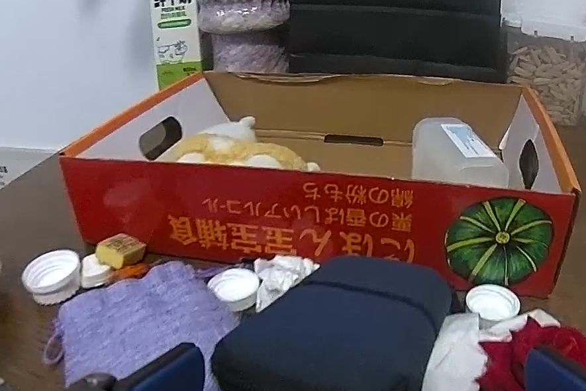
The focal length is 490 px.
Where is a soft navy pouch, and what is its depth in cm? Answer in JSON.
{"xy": [334, 358], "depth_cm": 16.4}
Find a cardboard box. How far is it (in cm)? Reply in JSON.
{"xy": [352, 124], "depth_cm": 48.5}
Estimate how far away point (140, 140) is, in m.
0.372
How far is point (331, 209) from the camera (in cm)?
27.3
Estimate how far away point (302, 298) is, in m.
0.202
